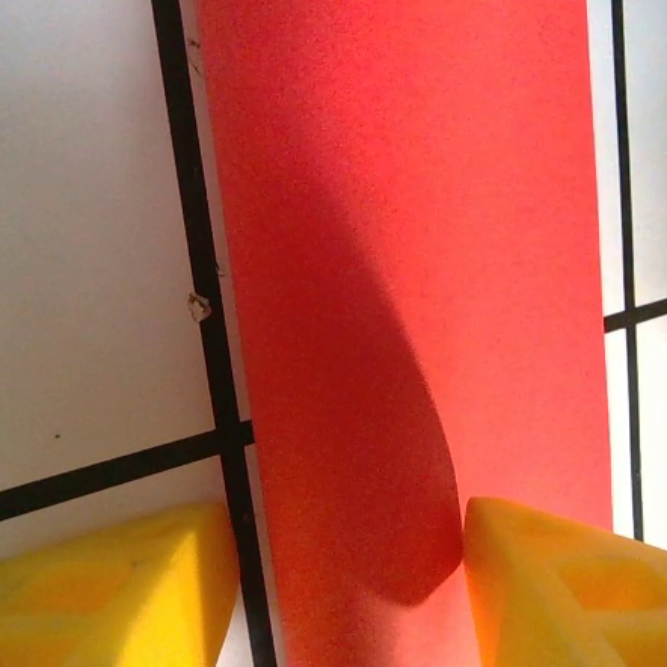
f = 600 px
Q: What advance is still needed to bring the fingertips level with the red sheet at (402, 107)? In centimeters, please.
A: Roughly 3.2 cm.
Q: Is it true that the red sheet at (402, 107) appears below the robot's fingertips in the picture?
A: No.
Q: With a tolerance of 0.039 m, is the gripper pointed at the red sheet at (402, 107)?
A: No.
